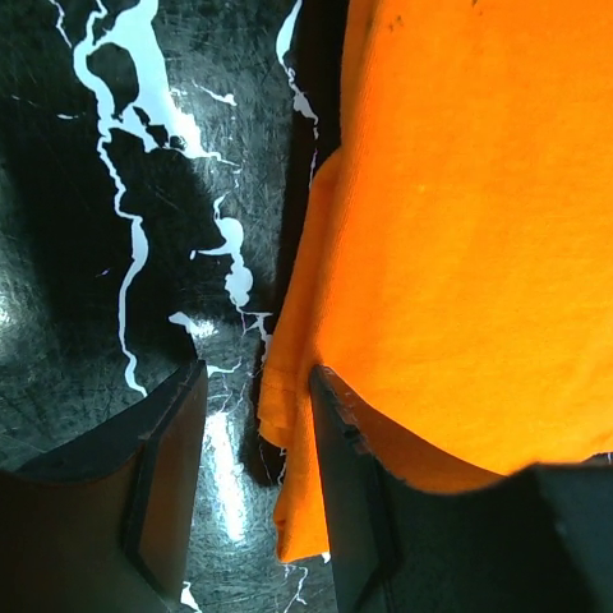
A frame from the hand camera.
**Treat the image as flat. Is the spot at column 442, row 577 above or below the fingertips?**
Below.

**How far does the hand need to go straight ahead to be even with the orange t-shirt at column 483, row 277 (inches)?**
0.7 inches.

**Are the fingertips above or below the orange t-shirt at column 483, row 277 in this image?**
Below.

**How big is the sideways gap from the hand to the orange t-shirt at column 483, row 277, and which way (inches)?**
Right by 2.6 inches.

